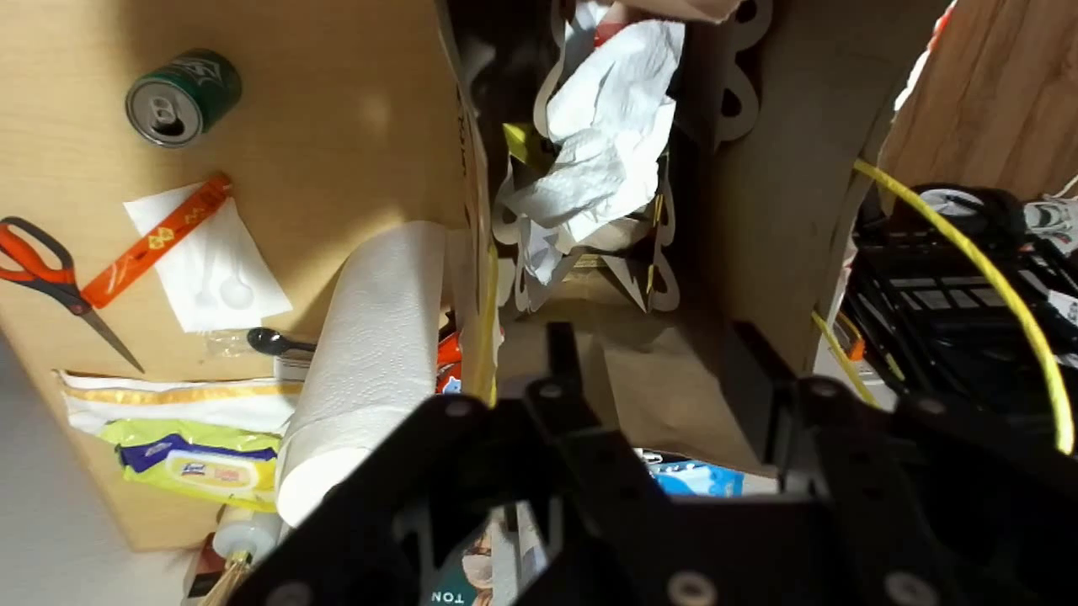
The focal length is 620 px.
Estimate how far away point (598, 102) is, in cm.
39.6
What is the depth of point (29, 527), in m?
0.93
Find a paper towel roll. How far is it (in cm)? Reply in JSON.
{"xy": [375, 321], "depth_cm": 51.1}
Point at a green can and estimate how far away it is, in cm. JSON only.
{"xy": [181, 100], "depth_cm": 46.7}
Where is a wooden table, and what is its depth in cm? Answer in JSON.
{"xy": [337, 93], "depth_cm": 57.3}
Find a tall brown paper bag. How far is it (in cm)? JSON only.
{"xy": [778, 185], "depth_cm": 33.9}
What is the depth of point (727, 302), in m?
0.43
